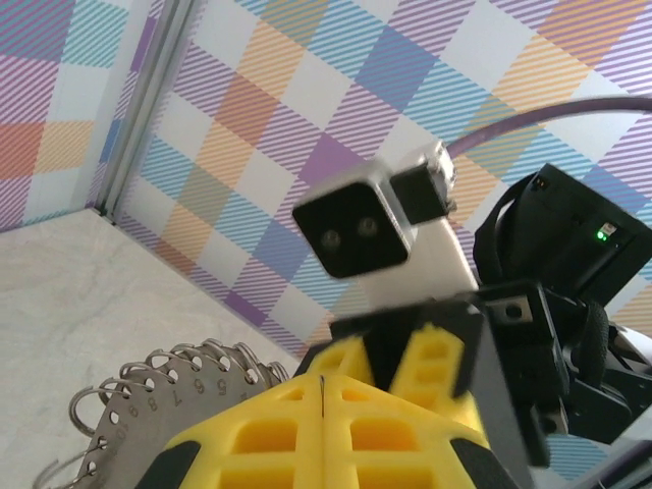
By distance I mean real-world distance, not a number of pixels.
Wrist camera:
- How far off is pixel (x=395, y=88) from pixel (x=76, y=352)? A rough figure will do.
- 562 mm
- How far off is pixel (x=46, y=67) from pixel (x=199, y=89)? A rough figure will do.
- 226 mm
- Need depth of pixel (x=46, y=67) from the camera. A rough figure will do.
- 504 mm
